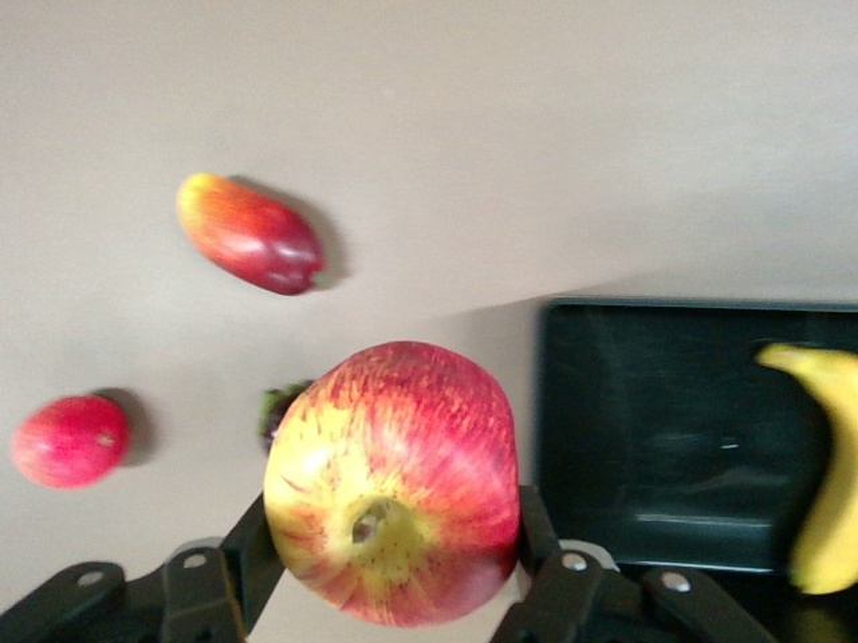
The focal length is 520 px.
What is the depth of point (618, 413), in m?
0.406
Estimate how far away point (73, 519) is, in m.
0.493
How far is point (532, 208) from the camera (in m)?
0.389
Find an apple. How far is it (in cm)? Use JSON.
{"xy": [392, 494], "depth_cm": 12.1}
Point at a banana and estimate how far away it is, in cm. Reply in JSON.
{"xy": [823, 555], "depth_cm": 37.4}
